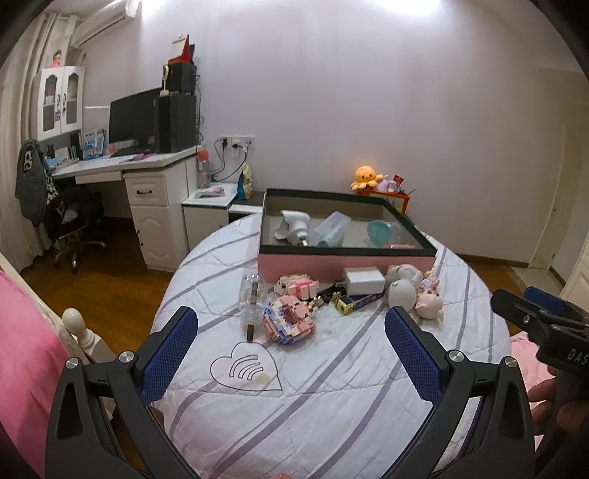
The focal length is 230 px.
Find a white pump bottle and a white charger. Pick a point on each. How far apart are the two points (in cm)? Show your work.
White pump bottle: at (295, 228), depth ≈ 36.9 cm
White charger: at (363, 280), depth ≈ 27.5 cm
Offset in the image plane ≈ 11.0 cm
Depth offset = 36.9 - 27.5 = 9.4 cm
Straight-line distance = √(offset in the image plane² + depth offset²) = √(11.0² + 9.4²) = 14.5 cm
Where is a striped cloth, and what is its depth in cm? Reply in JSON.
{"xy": [331, 387], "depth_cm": 17.8}
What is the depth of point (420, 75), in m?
1.053
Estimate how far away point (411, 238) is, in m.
0.382
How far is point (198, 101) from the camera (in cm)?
124.9
